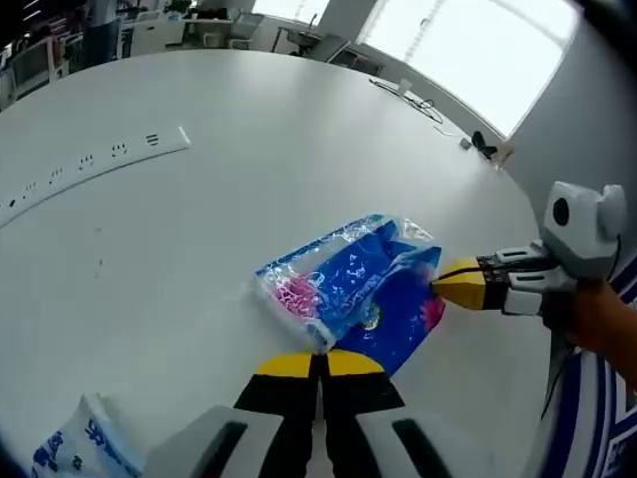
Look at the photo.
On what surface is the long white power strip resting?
On the white table
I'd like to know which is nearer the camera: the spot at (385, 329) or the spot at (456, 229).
The spot at (385, 329) is in front.
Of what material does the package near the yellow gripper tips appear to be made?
Shiny, flexible plastic
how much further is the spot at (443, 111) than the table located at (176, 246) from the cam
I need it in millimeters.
The spot at (443, 111) sits 1494 mm further back.
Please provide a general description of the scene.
A large white table stands in a bright room with windows, and other desks and chairs are visible in the background. A shiny blue package with pink areas lies on the table near yellow-tipped grippers, one of which is at the right beside a person's arm. A white power strip and part of a blue-and-white packet are visible toward the left.
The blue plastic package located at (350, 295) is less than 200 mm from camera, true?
yep
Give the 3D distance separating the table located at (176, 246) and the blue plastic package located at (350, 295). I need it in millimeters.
Roughly 122 mm.
